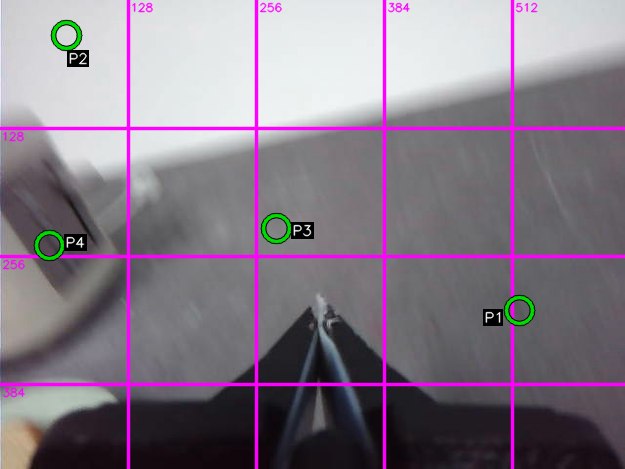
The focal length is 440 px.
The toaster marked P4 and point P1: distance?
They're about 357 millimeters apart.
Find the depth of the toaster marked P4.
Maybe 352 millimeters.
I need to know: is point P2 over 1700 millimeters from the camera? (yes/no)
no
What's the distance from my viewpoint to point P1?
I'd estimate 299 millimeters.
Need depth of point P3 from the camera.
The depth is 483 millimeters.
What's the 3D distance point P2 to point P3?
Close to 538 millimeters.
